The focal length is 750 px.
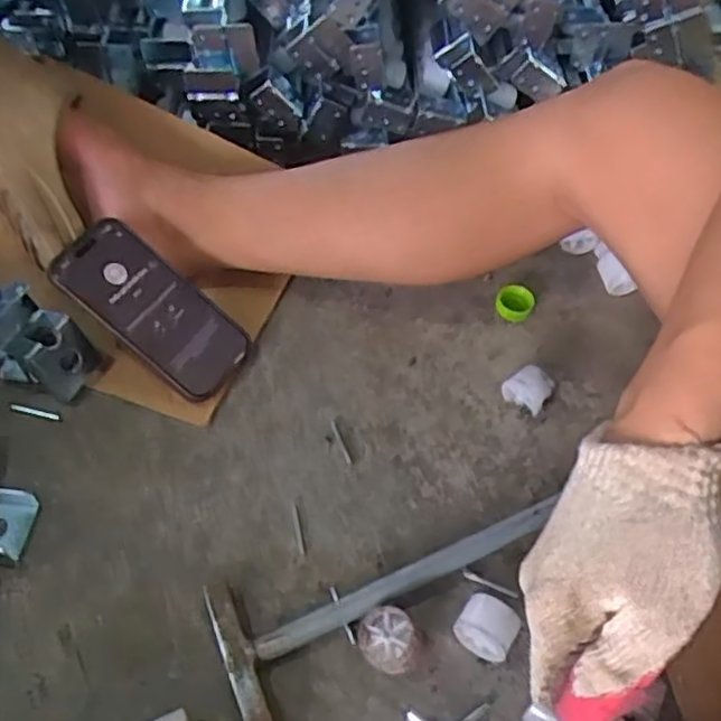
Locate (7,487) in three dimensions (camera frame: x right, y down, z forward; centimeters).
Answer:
(-23.7, 8.5, 50.2)

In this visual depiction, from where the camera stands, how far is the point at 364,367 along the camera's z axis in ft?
1.941

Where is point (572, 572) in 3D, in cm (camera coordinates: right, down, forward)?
(9.1, 9.1, 32.0)

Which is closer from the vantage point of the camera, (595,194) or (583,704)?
(583,704)

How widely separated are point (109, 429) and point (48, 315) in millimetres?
99

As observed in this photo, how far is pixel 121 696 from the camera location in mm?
443

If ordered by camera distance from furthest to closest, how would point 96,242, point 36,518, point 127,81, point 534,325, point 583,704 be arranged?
point 127,81
point 534,325
point 96,242
point 36,518
point 583,704

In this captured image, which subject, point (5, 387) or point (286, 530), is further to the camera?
point (5, 387)

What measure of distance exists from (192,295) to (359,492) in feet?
0.651

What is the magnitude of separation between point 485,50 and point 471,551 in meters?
0.428

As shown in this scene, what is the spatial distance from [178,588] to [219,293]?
25.3 cm

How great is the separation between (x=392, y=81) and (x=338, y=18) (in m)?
0.079

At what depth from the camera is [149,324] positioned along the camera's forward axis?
0.558m

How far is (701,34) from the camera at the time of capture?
633mm

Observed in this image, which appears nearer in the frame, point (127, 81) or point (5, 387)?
point (5, 387)

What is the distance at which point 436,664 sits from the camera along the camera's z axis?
18.19 inches

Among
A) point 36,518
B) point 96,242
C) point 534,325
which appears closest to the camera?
point 36,518

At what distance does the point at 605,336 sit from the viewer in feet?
2.033

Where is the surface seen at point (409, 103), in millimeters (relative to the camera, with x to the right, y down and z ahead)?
(44, -232, 675)

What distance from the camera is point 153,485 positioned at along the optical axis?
0.526 m

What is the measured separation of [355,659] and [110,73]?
582mm

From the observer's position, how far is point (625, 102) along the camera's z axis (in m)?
0.520

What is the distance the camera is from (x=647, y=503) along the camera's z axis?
0.315 m
